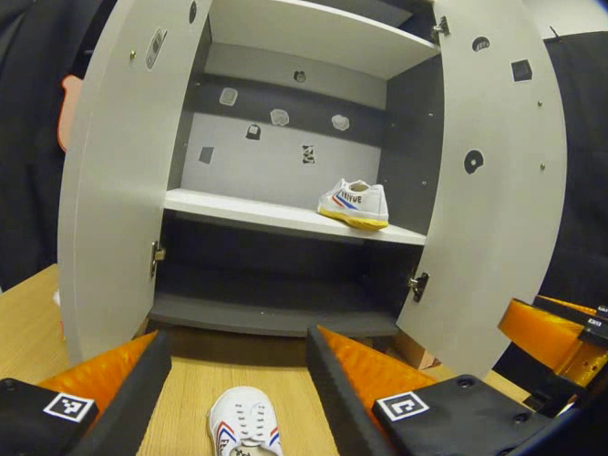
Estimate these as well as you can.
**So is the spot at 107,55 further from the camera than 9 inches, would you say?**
no

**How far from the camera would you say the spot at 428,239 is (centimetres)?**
The distance from the camera to the spot at 428,239 is 48.1 centimetres.

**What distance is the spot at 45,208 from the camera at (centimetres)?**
The estimated depth of the spot at 45,208 from the camera is 66.6 centimetres.

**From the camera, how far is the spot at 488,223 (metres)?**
From where the picture was taken, the spot at 488,223 is about 0.360 metres away.

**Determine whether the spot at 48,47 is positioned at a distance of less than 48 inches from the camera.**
yes

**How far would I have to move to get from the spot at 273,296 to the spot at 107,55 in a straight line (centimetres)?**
Between the spot at 273,296 and the spot at 107,55, the distance is 53.2 centimetres.

